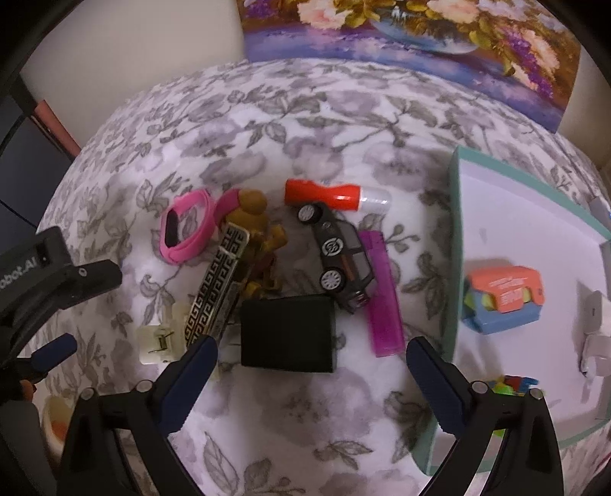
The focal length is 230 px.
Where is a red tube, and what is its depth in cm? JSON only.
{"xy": [325, 194], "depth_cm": 15.1}
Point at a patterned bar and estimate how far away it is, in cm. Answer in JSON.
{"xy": [217, 289], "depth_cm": 12.1}
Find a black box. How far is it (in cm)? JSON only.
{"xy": [288, 334], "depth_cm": 11.7}
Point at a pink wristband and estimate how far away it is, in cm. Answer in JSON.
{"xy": [187, 225], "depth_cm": 18.4}
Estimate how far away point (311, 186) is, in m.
0.15
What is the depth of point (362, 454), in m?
0.11
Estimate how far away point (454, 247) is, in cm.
13.5
